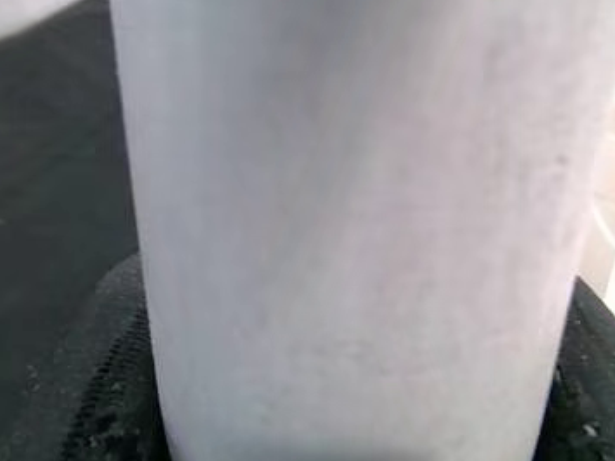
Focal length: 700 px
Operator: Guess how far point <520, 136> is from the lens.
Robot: 0.05 meters
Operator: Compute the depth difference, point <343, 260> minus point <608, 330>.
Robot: -0.02 meters
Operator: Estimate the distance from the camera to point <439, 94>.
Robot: 0.05 meters
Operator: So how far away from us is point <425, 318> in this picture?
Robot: 0.05 meters
